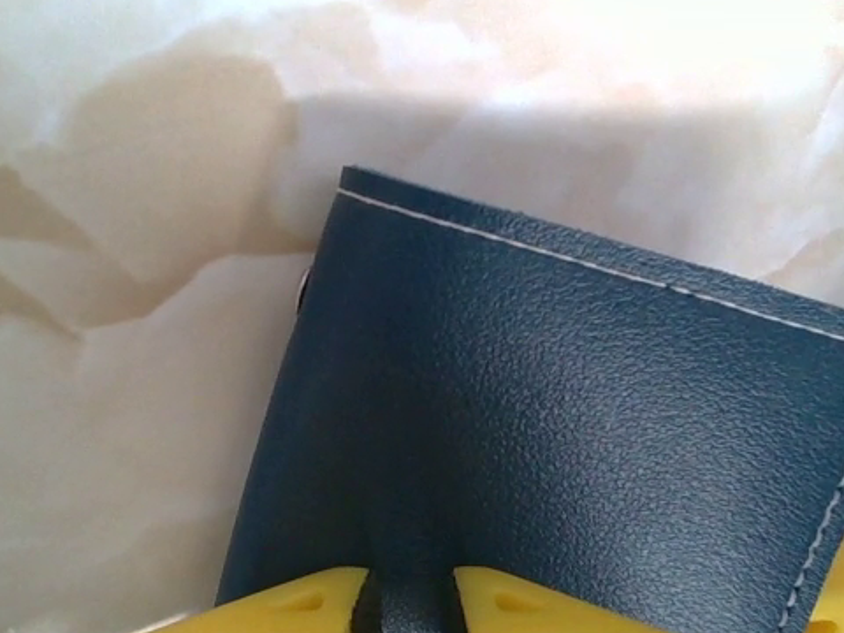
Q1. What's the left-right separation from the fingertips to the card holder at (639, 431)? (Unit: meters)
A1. Right 0.028 m.

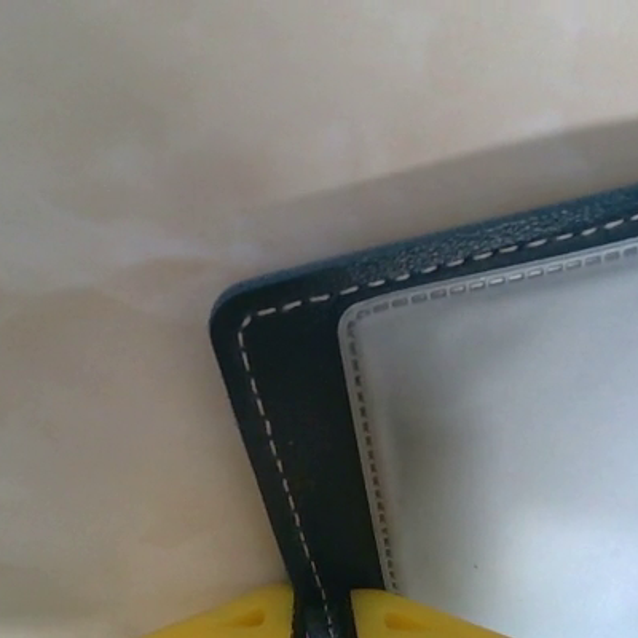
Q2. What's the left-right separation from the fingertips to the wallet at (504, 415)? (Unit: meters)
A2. Right 0.023 m.

